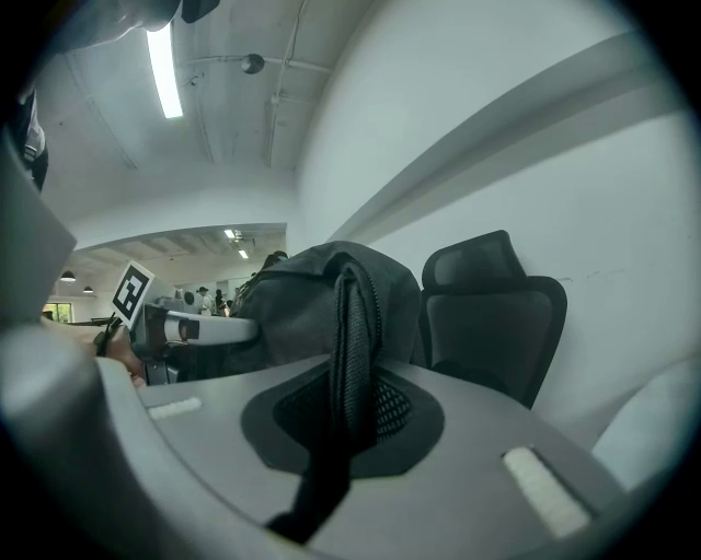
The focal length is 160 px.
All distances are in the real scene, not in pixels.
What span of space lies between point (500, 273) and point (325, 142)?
61.17 inches

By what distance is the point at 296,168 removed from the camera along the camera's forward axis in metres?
2.33

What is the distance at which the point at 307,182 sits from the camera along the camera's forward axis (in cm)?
180.3

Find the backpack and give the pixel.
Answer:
[317,307]

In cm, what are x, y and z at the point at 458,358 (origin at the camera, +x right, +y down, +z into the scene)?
(40.3, 30.7, 52.3)

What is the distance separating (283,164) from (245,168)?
1.971 ft

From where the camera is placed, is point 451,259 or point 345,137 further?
point 345,137

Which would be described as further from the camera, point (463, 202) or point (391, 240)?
point (391, 240)

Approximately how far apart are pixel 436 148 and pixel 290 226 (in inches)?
87.64

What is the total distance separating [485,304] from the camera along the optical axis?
435mm

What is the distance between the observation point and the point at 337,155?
1016 mm

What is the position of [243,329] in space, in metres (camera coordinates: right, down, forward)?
(-0.112, 0.055, 0.150)

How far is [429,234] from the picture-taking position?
68.3 centimetres

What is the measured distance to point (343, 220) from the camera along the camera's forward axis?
3.465 ft

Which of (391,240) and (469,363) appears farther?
(391,240)

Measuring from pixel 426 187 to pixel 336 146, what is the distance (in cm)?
79.9

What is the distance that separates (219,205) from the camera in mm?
1848

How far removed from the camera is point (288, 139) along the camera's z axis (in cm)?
182.4
